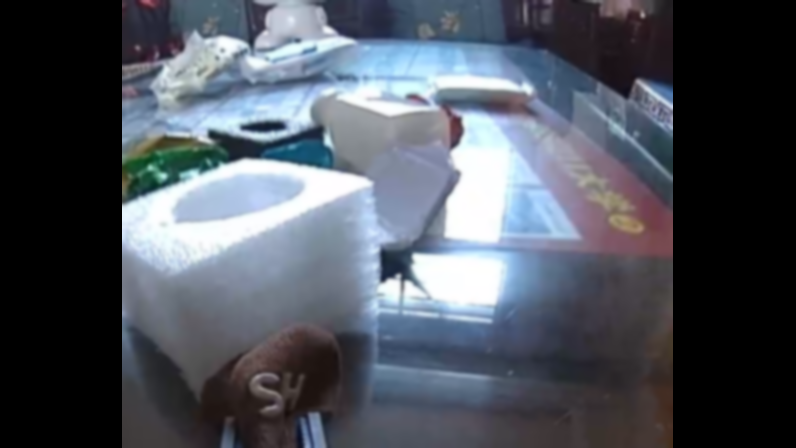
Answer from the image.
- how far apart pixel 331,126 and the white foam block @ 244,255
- 9.6 inches
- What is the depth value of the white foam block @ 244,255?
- 5.7 inches
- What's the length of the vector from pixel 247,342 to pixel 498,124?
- 16.2 inches
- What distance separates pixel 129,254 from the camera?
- 5.9 inches
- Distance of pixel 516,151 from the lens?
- 16.6 inches
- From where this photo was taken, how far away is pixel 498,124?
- 19.9 inches
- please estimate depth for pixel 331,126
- 14.8 inches
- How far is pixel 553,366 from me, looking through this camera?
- 7.2 inches
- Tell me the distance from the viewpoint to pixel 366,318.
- 7.6 inches
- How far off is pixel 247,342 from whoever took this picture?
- 5.9 inches
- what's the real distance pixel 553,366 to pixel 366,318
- 3.0 inches
